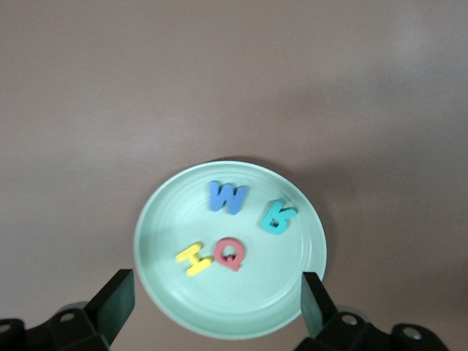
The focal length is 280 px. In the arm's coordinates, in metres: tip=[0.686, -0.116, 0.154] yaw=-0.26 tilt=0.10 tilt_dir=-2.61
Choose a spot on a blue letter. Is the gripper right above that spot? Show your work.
Blue letter: at (223, 195)
Going straight down, the gripper lands at: (235, 215)
Error right in the picture ≈ -0.012 m
Error up in the picture ≈ 0.023 m
Picture right, in the arm's axes = (cos(yaw), sin(yaw)) = (cos(-0.26), sin(-0.26)) = (0.966, -0.257)
Picture up, in the arm's axes = (-sin(yaw), cos(yaw)) = (0.257, 0.966)
Move = error right × picture right + error up × picture up = -0.012 × (0.966, -0.257) + 0.023 × (0.257, 0.966) = (-0.006, 0.025) m
New position = tip + move = (0.686, -0.116) + (-0.006, 0.025) = (0.680, -0.091) m
Distance to move = √((-0.006)² + 0.025²) = 0.026 m
Lined up (within 0.02 m)? 0.026 ≥ 0.02, so no
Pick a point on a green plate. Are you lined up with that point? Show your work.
Green plate: at (221, 303)
Going straight down, the gripper lands at: (235, 215)
Error right in the picture ≈ -0.019 m
Error up in the picture ≈ -0.107 m
Picture right, in the arm's axes = (cos(yaw), sin(yaw)) = (cos(-0.26), sin(-0.26)) = (0.966, -0.257)
Picture up, in the arm's axes = (-sin(yaw), cos(yaw)) = (0.257, 0.966)
Move = error right × picture right + error up × picture up = -0.019 × (0.966, -0.257) + (-0.107) × (0.257, 0.966) = (-0.046, -0.098) m
New position = tip + move = (0.686, -0.116) + (-0.046, -0.098) = (0.640, -0.214) m
Distance to move = √((-0.046)² + (-0.098)²) = 0.108 m
Lined up (within 0.02 m)? 0.108 ≥ 0.02, so no
